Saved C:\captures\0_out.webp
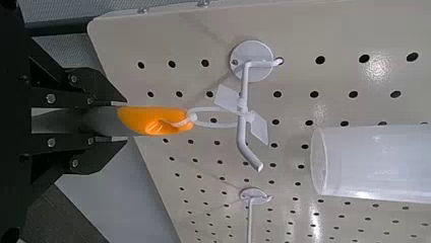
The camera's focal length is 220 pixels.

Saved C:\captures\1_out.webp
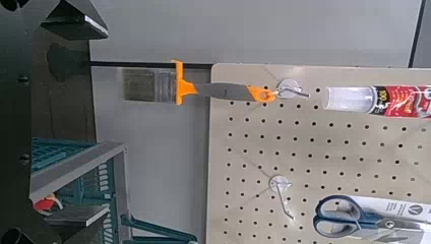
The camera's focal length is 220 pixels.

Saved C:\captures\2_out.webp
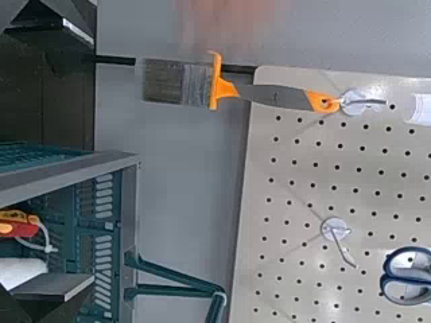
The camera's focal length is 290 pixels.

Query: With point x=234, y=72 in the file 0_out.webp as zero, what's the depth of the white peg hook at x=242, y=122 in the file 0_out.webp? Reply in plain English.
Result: I'd say -6.5 cm.
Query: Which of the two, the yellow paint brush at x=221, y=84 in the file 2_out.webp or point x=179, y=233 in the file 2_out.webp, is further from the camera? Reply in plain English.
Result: Point x=179, y=233 in the file 2_out.webp, it's more distant.
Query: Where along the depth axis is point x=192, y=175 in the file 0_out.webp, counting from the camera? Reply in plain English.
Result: It's about 27.3 cm away.
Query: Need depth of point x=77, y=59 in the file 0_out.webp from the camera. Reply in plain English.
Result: The camera is 23.3 cm from point x=77, y=59 in the file 0_out.webp.
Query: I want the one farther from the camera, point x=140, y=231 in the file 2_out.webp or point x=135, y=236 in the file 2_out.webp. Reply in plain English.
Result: Point x=140, y=231 in the file 2_out.webp lies farther out.
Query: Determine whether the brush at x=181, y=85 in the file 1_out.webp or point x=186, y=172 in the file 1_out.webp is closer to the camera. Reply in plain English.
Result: Looks like the brush at x=181, y=85 in the file 1_out.webp.
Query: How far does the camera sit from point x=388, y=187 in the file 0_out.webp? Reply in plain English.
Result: About 8.2 cm from the camera.
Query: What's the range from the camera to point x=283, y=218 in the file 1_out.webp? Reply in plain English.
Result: Roughly 42.3 cm.
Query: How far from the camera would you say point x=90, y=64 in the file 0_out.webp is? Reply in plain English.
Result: It's 23.6 cm away.
